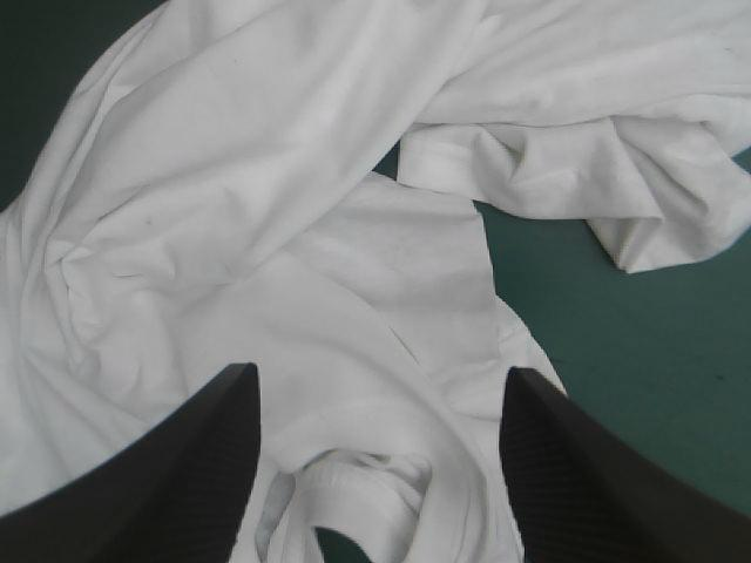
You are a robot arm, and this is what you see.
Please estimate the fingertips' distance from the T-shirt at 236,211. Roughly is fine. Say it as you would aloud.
Fifteen centimetres
